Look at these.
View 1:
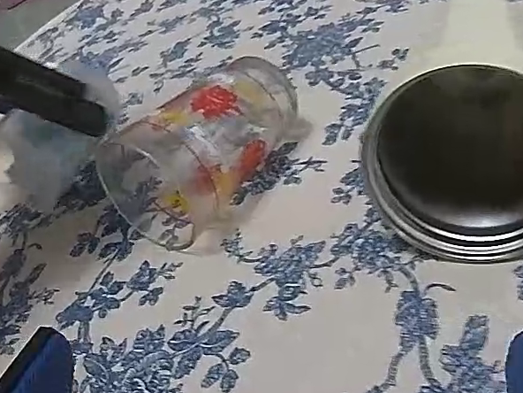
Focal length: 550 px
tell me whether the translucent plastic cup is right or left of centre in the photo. left
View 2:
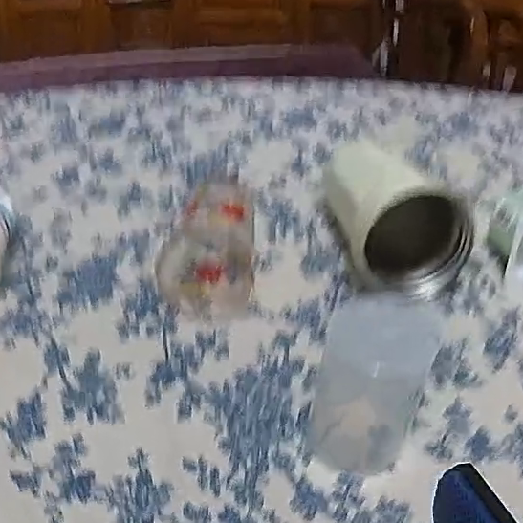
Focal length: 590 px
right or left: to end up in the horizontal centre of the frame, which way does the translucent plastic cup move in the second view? left
